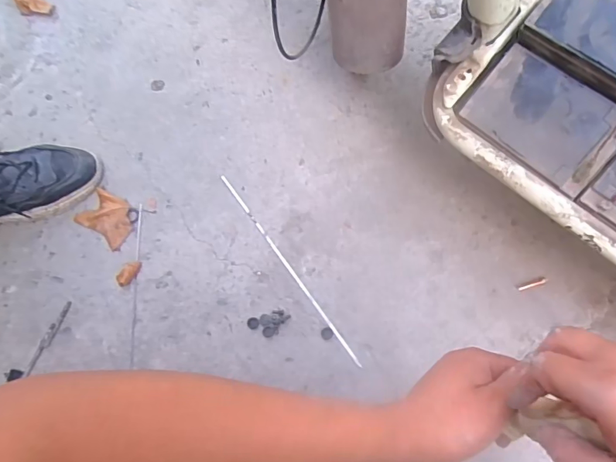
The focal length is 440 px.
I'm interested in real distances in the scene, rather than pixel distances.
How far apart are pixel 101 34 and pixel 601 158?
831 mm

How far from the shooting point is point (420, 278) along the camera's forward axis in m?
0.60

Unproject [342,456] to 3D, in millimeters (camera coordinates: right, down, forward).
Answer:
(23, 139, 277)

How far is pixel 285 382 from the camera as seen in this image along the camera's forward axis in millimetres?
582

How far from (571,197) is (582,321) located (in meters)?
0.23

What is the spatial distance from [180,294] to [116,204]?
0.18 metres

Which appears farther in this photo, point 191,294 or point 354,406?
point 191,294

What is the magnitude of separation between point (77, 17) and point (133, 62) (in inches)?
6.30

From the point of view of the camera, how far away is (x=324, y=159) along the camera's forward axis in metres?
0.69

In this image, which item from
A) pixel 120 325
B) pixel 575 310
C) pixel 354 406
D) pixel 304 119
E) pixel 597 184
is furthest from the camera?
pixel 304 119

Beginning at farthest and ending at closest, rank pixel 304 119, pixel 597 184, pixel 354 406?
pixel 304 119, pixel 597 184, pixel 354 406

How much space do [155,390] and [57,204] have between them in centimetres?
55.2

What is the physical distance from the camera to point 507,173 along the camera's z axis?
43.0 cm

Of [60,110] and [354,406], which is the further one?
[60,110]

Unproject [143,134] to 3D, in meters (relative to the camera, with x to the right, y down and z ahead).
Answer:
(-0.264, -0.159, 0.750)

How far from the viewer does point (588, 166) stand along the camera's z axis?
0.40 m

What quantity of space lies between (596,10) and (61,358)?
74.9cm

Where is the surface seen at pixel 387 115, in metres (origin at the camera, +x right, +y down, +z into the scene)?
(0.131, -0.188, 0.696)

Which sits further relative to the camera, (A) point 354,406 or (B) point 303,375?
(B) point 303,375

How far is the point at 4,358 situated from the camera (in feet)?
2.13

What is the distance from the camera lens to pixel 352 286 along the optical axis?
610mm

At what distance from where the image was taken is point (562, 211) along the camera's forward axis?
1.335 feet

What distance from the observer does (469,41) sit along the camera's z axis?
0.45 meters
